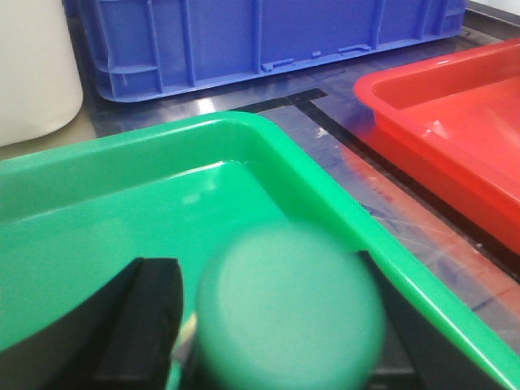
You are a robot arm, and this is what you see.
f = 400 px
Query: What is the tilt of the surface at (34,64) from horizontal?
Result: 84°
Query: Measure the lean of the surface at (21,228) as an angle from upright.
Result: 88°
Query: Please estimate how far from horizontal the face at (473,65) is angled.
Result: 75°
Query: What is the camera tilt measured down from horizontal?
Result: 42°
